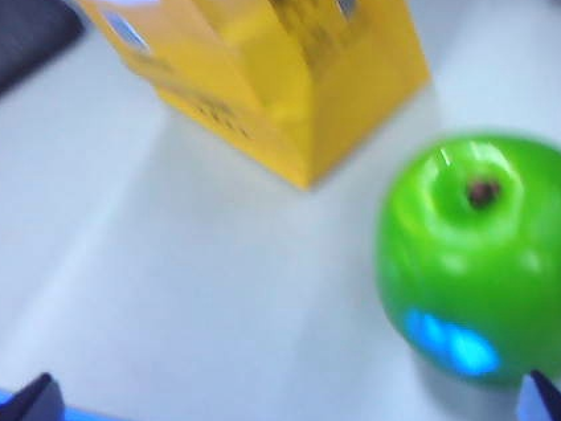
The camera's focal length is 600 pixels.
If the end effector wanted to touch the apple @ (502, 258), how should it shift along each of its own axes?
0.050 metres to the right / 0.030 metres down / 0.064 metres forward.
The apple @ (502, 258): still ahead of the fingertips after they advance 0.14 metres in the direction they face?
No.
